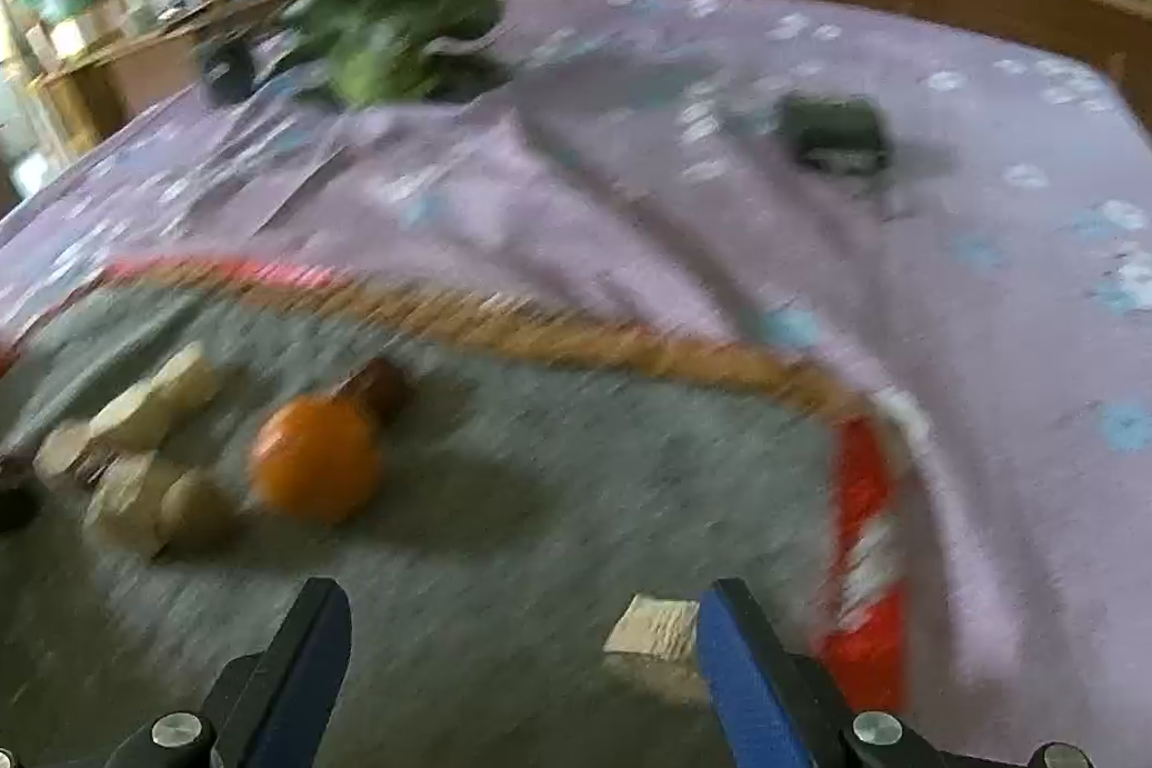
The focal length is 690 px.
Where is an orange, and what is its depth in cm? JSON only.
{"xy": [316, 465], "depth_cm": 16.7}
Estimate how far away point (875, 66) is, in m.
0.356
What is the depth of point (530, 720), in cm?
13.8
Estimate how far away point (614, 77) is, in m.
0.390
